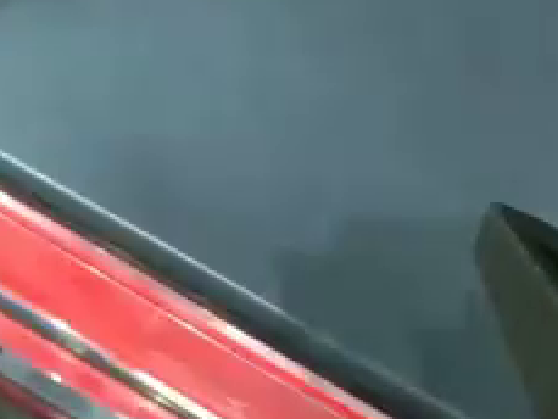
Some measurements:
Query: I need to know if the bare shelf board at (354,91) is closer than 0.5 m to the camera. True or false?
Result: true
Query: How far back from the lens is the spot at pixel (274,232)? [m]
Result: 0.228 m
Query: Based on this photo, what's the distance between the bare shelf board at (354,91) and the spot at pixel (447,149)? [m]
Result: 0.031 m
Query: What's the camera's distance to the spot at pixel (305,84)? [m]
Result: 0.245 m
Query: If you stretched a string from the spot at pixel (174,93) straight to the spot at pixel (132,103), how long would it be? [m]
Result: 0.013 m
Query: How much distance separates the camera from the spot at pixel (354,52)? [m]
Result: 0.251 m
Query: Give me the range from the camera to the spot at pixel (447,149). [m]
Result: 0.244 m
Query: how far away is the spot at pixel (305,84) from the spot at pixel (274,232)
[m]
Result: 0.048 m
